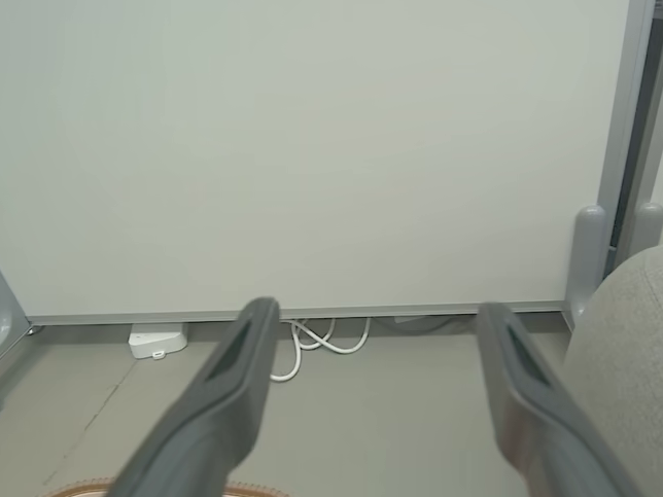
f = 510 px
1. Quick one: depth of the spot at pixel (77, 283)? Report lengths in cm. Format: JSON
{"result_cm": 87.2}
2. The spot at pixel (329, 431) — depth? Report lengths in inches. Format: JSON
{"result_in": 27.7}
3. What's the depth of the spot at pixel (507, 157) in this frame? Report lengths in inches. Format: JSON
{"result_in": 26.0}
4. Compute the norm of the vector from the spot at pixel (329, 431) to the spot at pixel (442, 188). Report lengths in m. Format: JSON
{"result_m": 0.378}
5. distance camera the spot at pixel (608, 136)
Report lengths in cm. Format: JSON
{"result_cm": 62.5}
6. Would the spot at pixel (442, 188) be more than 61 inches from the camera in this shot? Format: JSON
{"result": false}
